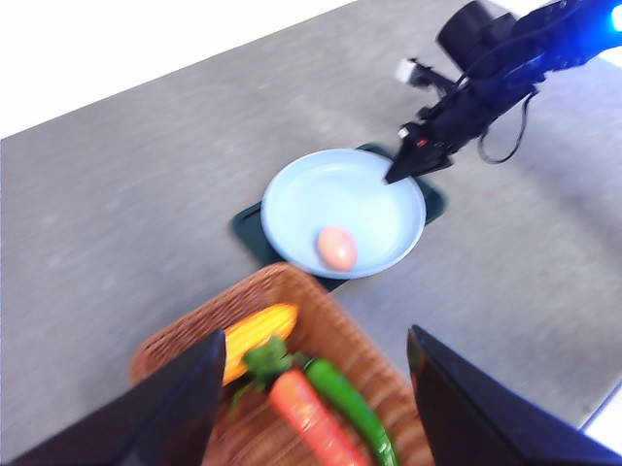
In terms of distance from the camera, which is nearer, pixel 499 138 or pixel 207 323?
pixel 207 323

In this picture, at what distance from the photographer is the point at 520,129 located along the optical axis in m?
0.74

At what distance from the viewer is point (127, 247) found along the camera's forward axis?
573mm

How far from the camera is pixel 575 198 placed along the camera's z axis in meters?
0.65

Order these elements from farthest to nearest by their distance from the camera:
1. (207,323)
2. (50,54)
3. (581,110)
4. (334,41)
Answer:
(334,41)
(581,110)
(50,54)
(207,323)

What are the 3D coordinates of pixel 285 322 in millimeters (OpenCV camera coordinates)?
(-40, 95, 463)

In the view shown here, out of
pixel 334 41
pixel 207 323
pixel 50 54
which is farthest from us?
pixel 334 41

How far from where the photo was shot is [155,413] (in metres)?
0.08

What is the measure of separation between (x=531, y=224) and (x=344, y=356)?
343mm

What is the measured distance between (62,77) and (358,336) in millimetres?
609

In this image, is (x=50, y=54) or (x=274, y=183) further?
(x=50, y=54)

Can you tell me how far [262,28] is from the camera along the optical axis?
34.51 inches

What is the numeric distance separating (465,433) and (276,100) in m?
0.74

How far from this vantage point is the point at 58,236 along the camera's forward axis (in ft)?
1.90

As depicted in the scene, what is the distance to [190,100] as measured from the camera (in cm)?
75.8

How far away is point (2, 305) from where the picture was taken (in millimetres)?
519

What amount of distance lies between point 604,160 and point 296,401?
608 millimetres

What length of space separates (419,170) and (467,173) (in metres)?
0.13

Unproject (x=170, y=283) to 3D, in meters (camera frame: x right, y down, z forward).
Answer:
(-0.187, 0.063, 0.542)

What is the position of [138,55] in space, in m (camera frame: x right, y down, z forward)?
(-0.310, -0.297, 0.745)

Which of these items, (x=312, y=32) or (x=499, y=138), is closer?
(x=499, y=138)

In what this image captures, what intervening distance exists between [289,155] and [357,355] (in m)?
0.35

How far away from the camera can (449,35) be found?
0.51 meters
